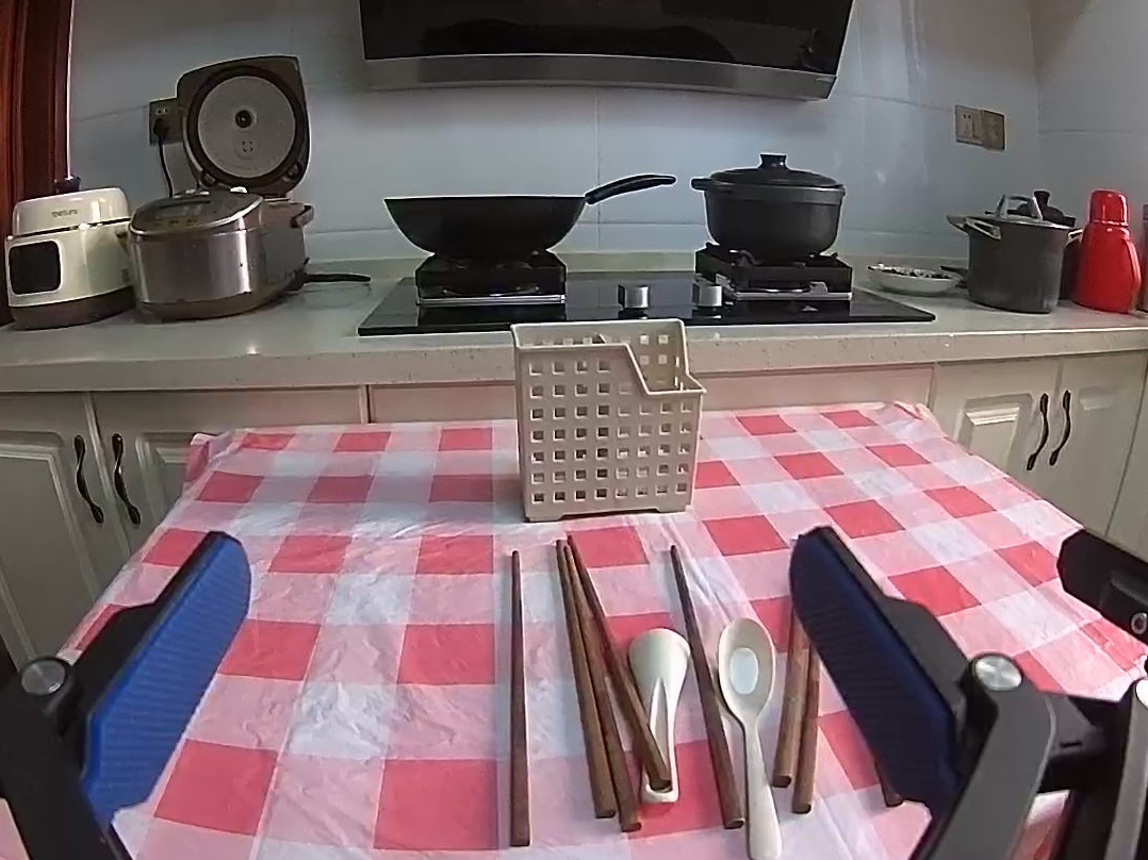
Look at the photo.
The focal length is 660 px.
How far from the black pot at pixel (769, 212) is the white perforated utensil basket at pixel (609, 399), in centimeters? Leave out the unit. 58.6
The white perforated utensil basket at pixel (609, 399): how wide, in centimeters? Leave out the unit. 14.5
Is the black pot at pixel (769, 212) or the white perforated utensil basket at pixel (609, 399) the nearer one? white perforated utensil basket
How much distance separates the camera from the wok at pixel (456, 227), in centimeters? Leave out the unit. 92.2
